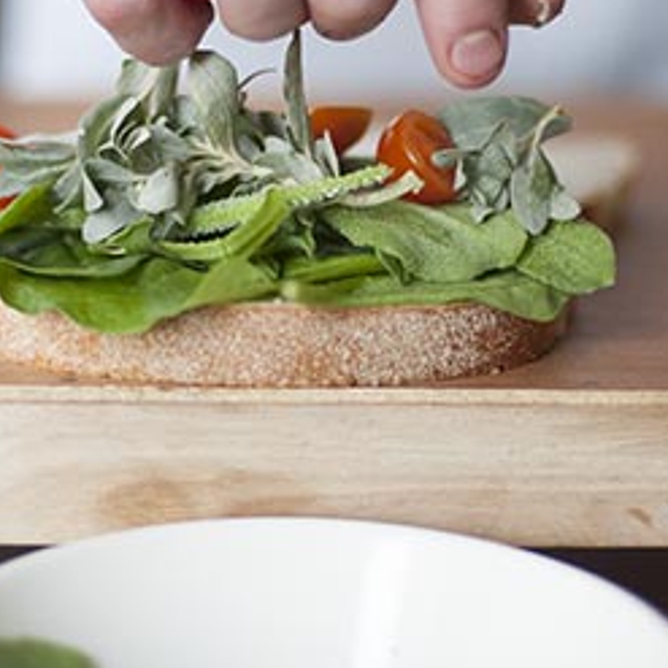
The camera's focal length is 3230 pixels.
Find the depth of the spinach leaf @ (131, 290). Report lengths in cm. 75.6 centimetres.
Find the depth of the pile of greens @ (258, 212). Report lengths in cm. 75.1 centimetres.
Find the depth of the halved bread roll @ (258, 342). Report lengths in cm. 75.9 centimetres.
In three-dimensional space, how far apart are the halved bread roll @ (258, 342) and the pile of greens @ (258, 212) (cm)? 3.1 centimetres.
